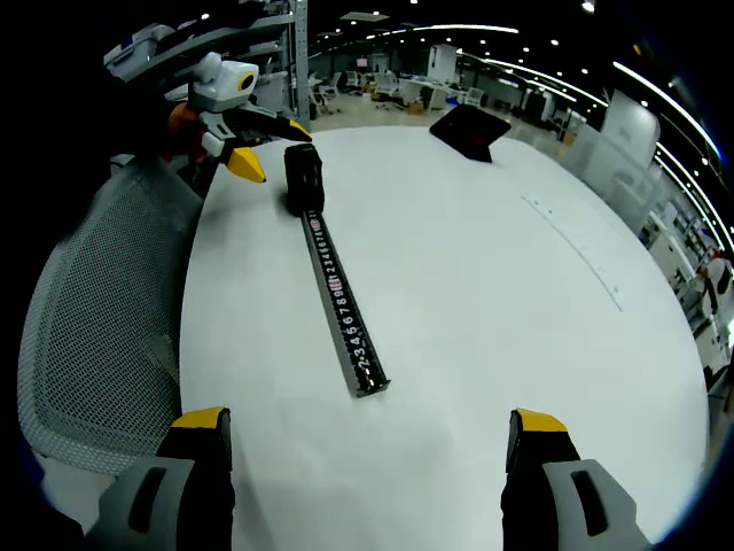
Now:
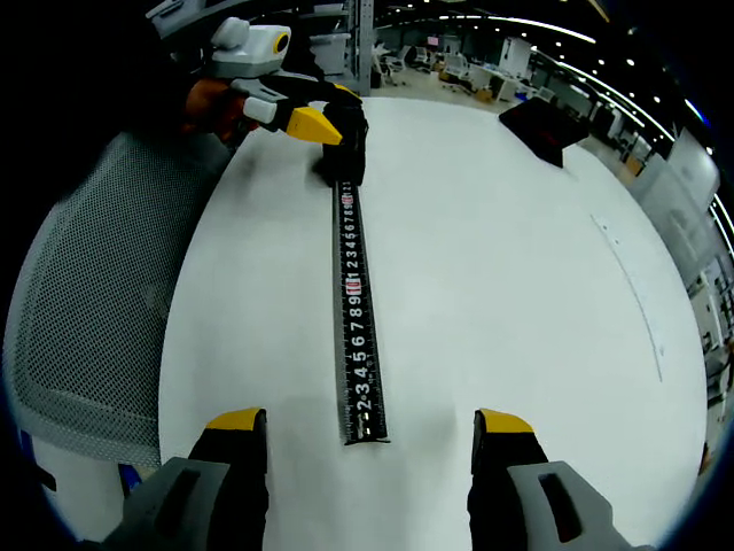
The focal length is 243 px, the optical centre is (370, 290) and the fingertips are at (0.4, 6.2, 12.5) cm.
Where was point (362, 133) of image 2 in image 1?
[319, 169]
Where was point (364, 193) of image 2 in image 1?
[327, 218]
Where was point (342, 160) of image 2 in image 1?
[303, 193]
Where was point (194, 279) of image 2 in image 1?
[197, 309]
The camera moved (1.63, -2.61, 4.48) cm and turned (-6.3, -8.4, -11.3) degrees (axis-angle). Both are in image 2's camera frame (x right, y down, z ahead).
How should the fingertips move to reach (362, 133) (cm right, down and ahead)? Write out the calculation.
In image 1: (319, 169)
Lens distortion: too large to triangulate
Depth by eye: about 22.8 cm
Right of the camera: about -0.8 cm
Down from the camera: about -17.3 cm
From the fingertips = (right, down, depth) - fingertips = (-0.8, -17.3, 22.8) - (0.4, 6.2, 12.5) = (-1.2, -23.5, 10.3) cm
Between the fingers? no
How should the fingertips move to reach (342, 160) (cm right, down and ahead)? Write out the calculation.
In image 1: (303, 193)
Lens distortion: noticeable, but triangulation still works here
With the camera's turn undone = (303, 193) rotated by (6.3, 8.4, 11.3) degrees = (361, 155)
Parallax in x = 361 - 342 = 19 px
Pixels from centre = 361 - 370 = -9 px
Depth = (focal length * move right - pixels from centre * move ahead) / parallax = (243 * 1.63 - (-9) * 4.48) / 19 = (396.09 - (-40.32)) / 19 = 436.41 / 19 = 23.0 cm
Right of the camera: about -3.0 cm
Down from the camera: about -13.9 cm
From the fingertips = (right, down, depth) - fingertips = (-3.0, -13.9, 23.0) - (0.4, 6.2, 12.5) = (-3.4, -20.1, 10.5) cm
Between the fingers? no
